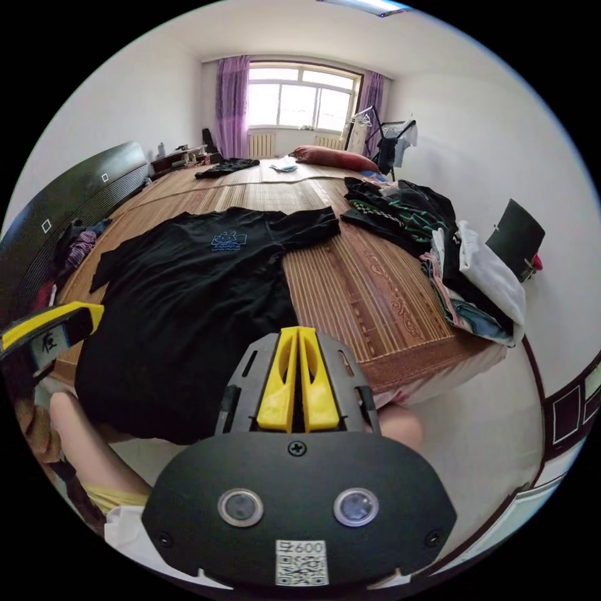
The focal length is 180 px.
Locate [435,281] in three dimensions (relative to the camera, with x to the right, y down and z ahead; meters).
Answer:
(0.445, -0.088, 0.486)

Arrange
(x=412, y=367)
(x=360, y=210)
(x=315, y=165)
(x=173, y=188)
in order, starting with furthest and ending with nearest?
(x=315, y=165) → (x=173, y=188) → (x=360, y=210) → (x=412, y=367)

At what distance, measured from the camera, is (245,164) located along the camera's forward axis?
1.331 meters

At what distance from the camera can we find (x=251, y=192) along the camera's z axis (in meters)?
0.879

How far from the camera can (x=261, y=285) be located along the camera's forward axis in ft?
1.543

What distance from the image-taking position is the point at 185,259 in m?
0.517

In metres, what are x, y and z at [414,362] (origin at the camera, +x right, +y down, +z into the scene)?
(0.257, 0.124, 0.344)

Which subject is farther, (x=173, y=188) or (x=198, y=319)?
(x=173, y=188)

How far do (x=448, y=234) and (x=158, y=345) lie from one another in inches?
37.89

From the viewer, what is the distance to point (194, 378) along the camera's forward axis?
32.3cm

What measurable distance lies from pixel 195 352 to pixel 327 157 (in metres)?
1.821

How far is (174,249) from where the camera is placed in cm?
54.2

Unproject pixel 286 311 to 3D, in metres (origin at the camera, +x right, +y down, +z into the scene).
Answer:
(-0.035, 0.008, 0.427)

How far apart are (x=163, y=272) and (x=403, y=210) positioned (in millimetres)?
991

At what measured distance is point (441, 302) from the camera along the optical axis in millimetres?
448

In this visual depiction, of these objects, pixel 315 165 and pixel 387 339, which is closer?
pixel 387 339

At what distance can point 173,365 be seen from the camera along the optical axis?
32.9cm

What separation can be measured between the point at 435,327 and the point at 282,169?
60.06 inches

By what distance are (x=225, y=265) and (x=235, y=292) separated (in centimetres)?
12.7

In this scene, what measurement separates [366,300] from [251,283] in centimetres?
31.2

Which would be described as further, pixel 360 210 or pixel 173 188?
pixel 173 188

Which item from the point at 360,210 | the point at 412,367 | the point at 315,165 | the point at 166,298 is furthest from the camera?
the point at 315,165

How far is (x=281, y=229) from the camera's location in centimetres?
65.5
